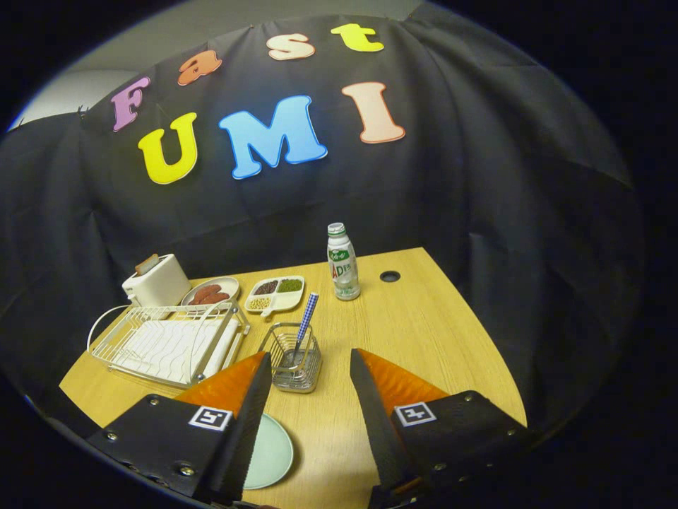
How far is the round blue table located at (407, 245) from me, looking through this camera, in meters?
Not in view
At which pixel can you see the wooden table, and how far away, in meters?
(432, 339), 0.367 meters
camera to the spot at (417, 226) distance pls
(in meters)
0.821 meters
